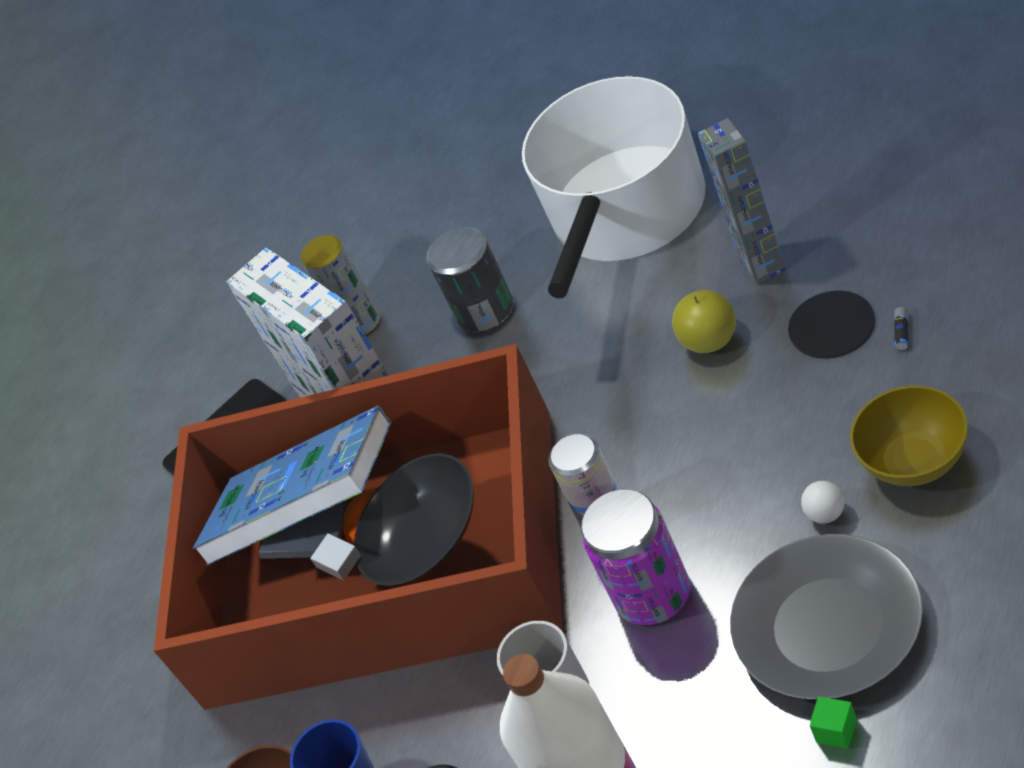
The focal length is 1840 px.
Tell me how far it is between the plate located at 826,616 and the coaster located at 831,324. Reply in plain English. -> Somewhere around 38 centimetres.
Find the distance between the plate located at 826,616 and the camera. Reply in plain English. -> It's 178 centimetres away.
For this image, determine the depth of the block located at 833,722. Reply in plain English. -> It's roughly 168 centimetres from the lens.
